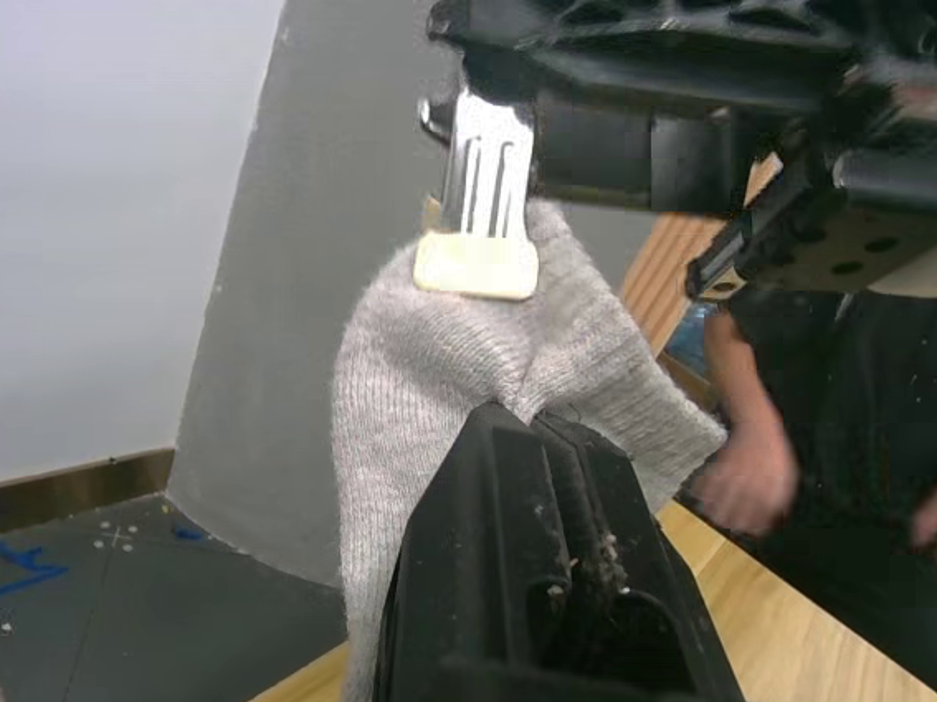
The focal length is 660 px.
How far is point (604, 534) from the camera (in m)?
0.067
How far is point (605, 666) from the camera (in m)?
0.063
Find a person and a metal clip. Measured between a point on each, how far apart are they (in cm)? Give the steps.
Person: at (830, 415), depth ≈ 84.5 cm
Metal clip: at (481, 185), depth ≈ 10.7 cm
Offset across the image ≈ 47.9 cm
Depth offset = 84.5 − 10.7 = 73.8 cm
Distance = √(offset across the image² + depth offset²) = √(47.9² + 73.8²) = 88.0 cm
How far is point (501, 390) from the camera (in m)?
0.094
